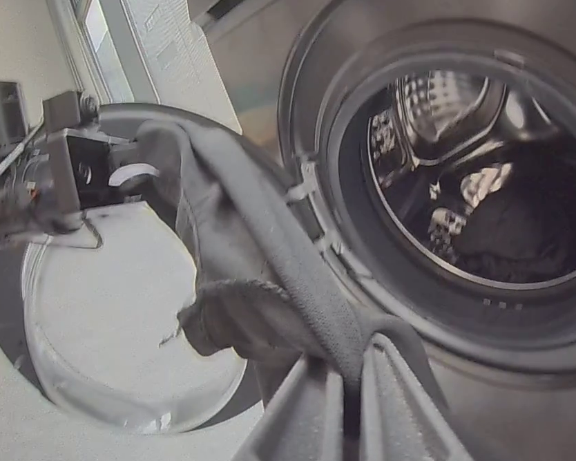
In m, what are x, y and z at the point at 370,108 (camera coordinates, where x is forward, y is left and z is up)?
(0.345, -0.083, 0.124)

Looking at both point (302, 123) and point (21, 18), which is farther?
point (21, 18)

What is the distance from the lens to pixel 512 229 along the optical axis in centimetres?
42.6

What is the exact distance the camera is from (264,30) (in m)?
0.344

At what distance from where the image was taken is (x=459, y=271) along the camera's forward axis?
0.453 meters

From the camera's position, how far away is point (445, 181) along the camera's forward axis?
640 millimetres

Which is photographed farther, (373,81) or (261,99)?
(261,99)

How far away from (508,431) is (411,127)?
1.752 feet

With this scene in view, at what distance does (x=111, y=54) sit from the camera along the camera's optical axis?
267.1 cm

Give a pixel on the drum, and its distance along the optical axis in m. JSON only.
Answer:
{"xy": [521, 222], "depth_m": 0.423}

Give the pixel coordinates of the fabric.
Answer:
[260, 261]

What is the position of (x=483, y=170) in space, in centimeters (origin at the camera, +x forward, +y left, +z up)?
(55.9, -33.6, 9.4)

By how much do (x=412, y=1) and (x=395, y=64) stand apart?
0.054 m

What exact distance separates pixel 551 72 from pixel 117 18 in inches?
108.84

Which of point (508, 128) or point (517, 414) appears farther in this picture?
point (508, 128)

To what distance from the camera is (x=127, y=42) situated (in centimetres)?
221.7

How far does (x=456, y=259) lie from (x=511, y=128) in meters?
0.222

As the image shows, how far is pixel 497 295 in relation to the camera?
396 millimetres

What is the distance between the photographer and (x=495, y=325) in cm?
36.1
